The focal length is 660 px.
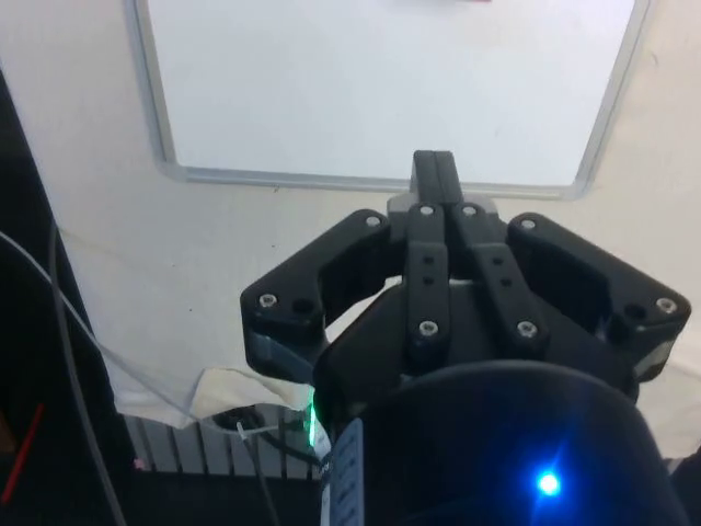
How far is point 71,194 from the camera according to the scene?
657mm

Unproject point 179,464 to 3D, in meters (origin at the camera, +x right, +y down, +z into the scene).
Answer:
(-0.270, 0.295, 1.044)

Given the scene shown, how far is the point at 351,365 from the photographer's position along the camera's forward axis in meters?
0.139

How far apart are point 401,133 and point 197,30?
0.613 ft

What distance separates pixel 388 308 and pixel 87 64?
492 millimetres

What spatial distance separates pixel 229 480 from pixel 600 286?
100.5cm

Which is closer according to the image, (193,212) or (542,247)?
(542,247)

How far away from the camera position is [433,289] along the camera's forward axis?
0.148m

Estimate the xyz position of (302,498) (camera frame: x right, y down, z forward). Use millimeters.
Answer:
(-80, 358, 1072)

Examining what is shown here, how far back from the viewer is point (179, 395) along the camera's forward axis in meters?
0.901

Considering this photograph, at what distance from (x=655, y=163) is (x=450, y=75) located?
0.207 meters

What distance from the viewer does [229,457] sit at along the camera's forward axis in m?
1.024

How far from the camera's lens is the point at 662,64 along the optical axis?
52.7 cm

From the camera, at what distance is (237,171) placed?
2.049 ft

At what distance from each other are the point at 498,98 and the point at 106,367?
601 mm

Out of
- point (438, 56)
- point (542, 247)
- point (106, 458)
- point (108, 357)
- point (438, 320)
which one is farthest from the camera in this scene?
point (106, 458)

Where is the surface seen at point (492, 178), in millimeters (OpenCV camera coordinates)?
(129, -89, 614)

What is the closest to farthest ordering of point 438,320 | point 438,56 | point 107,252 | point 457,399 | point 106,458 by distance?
point 457,399 < point 438,320 < point 438,56 < point 107,252 < point 106,458

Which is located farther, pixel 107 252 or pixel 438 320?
pixel 107 252

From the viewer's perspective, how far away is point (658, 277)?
27.55 inches

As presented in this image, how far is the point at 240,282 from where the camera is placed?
740 mm

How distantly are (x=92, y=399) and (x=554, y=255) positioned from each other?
2.855 feet

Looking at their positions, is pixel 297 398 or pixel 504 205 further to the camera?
pixel 297 398
